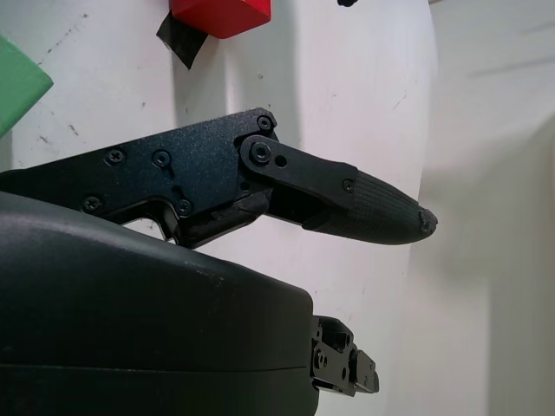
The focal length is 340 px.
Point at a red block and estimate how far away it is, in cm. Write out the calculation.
Position in the image: (224, 19)
Edges: (177, 19), (270, 19)
Size in the image = 270 - 177 = 93 px
Physical size ~ 6.2 cm
Depth = focal length * physical size / size in the image = 340 * 6.2 / 93 = 22.7 cm
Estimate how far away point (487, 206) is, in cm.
77.4
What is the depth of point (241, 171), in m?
0.087
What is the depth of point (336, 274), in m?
0.419
